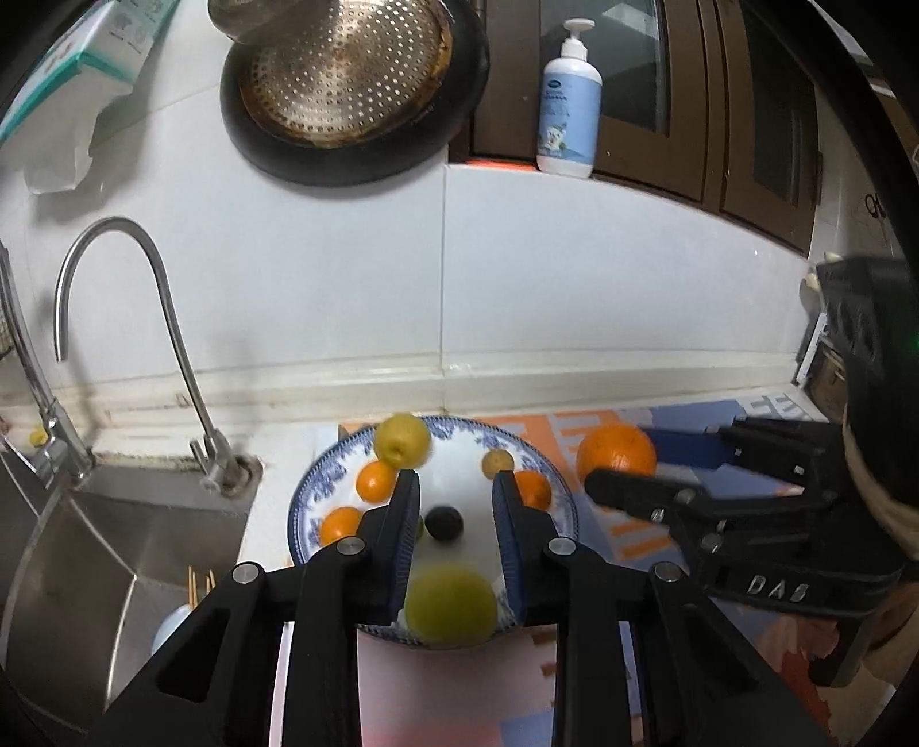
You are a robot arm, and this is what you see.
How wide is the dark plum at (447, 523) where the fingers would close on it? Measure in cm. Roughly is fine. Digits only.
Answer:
3
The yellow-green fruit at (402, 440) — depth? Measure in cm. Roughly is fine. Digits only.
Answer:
27
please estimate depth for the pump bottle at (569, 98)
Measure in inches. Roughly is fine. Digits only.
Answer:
9
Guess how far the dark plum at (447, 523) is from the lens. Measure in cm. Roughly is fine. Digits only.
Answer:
23
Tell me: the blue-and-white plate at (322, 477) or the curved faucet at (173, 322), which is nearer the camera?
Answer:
curved faucet
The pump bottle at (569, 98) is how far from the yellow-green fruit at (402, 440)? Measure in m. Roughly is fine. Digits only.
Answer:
0.34
